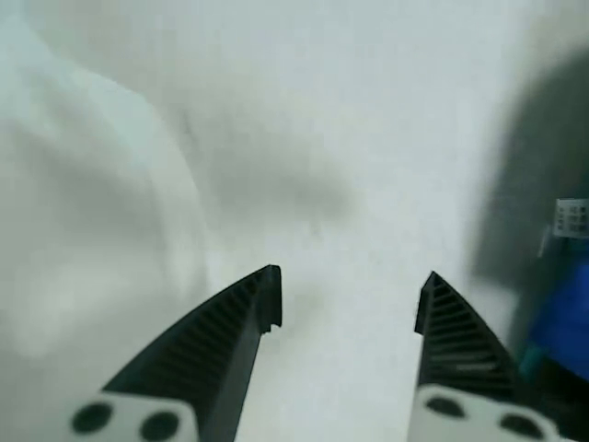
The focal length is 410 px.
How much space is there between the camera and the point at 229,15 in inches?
5.74

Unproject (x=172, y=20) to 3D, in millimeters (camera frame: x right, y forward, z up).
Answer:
(-46, 145, 70)

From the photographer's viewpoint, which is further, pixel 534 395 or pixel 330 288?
pixel 330 288

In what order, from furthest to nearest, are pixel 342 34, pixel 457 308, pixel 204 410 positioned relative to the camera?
1. pixel 342 34
2. pixel 457 308
3. pixel 204 410

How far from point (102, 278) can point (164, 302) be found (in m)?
0.02

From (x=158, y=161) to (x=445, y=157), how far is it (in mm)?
106

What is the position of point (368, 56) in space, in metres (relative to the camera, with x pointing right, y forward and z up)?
(0.023, 0.150, 0.059)

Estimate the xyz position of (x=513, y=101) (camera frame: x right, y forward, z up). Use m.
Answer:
(0.078, 0.154, 0.044)

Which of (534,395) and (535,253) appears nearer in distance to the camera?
(534,395)

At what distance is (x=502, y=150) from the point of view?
0.16 m

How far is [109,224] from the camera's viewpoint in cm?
15.3

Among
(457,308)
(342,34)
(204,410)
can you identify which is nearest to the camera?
(204,410)

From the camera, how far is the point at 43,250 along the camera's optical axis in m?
0.15

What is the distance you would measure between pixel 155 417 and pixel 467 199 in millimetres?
130

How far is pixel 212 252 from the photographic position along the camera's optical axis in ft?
0.51

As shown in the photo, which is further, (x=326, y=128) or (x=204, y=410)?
(x=326, y=128)

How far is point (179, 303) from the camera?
15.8cm

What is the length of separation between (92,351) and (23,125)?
3.38 inches

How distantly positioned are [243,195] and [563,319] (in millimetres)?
121

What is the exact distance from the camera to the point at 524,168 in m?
0.16

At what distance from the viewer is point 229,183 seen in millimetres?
153

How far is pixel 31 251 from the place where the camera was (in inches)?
5.99

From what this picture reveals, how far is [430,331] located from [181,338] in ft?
0.19
